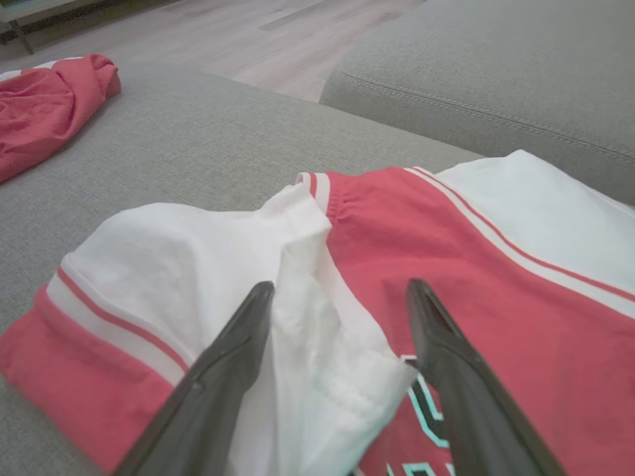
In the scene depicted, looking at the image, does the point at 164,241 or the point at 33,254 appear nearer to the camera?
the point at 164,241

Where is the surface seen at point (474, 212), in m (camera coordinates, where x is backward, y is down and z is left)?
(-0.181, -0.014, -0.089)

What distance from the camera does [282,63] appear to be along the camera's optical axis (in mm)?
1351

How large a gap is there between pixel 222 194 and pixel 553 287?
0.633 ft

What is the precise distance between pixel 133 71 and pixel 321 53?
1.194 m

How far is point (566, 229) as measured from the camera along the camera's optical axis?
6.56 inches

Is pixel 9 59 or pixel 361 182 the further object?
pixel 9 59

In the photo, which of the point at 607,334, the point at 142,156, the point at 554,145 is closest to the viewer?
the point at 607,334

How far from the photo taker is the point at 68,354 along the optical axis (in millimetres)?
130

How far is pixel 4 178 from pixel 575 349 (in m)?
0.367

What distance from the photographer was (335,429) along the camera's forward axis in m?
0.084

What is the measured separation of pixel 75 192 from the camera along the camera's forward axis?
0.231 meters

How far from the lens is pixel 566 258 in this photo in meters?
0.154

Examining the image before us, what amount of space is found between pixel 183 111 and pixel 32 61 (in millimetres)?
1818

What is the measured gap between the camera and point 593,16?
50.7 cm

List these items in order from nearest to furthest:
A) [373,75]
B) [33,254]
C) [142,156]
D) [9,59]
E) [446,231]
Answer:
1. [446,231]
2. [33,254]
3. [142,156]
4. [373,75]
5. [9,59]

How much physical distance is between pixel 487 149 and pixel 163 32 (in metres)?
1.849

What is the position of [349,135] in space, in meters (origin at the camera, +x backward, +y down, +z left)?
(-0.273, -0.083, -0.027)

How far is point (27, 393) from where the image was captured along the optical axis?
0.126 meters

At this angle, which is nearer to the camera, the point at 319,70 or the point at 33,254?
the point at 33,254

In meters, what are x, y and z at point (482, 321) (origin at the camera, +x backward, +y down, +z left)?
(-0.135, 0.036, -0.072)

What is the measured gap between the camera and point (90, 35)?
1719 mm

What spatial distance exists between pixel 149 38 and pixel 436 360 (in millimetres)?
2007
